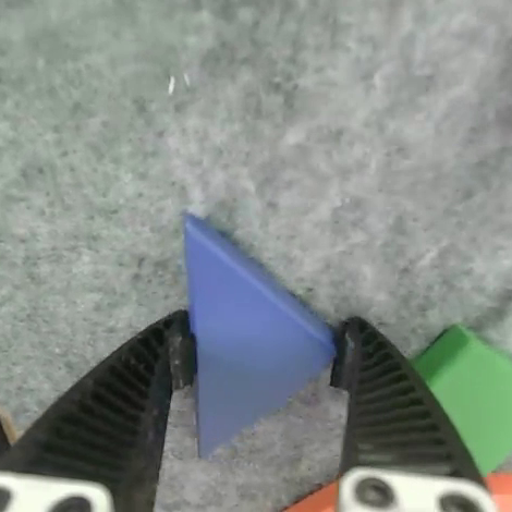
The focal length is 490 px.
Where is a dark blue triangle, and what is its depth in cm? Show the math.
Pixel: (241, 337)
Edges: (194, 336), (326, 325)
Size in pixels = sqrt((326 - 194)**2 + (336 - 325)**2) = 132 px
Physical size ~ 3.0 cm
Depth = focal length * physical size / size in pixels = 490 * 3.0 / 132 = 11.1 cm
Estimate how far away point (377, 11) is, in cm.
8.7
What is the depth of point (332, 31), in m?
0.09
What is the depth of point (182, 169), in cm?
10.0
